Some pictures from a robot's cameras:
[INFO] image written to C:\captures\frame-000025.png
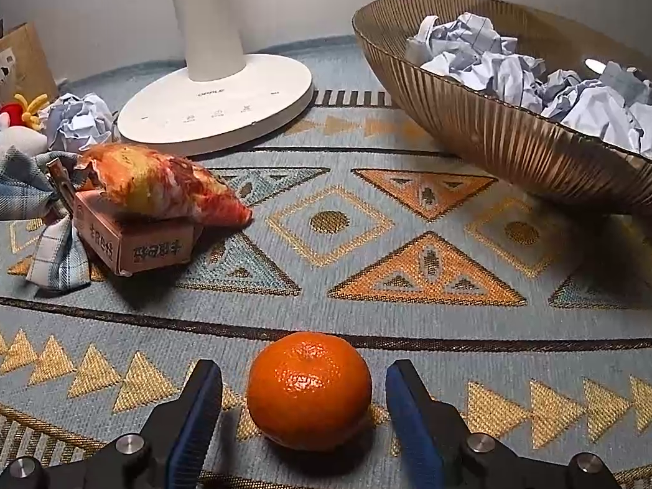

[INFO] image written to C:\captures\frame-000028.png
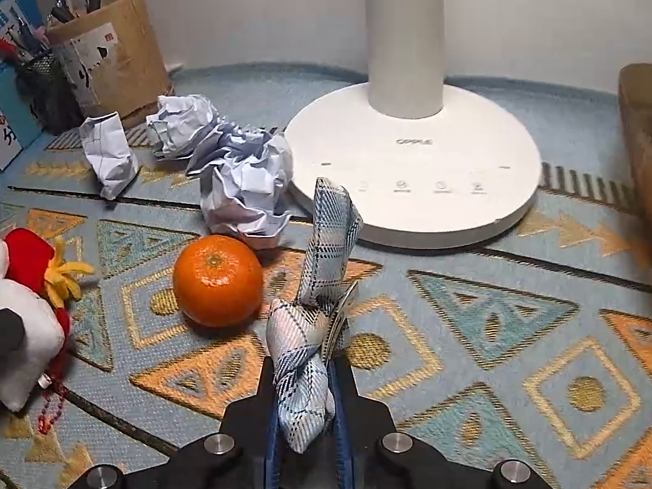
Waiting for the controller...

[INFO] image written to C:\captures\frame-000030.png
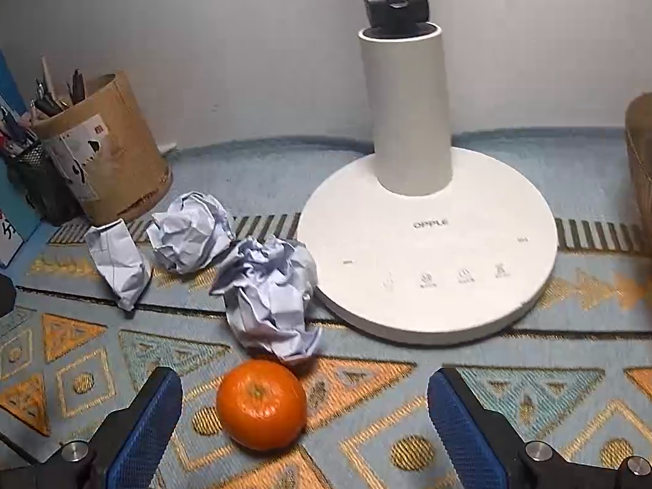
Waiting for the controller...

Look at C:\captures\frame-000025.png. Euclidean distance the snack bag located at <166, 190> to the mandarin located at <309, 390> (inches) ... 4.0
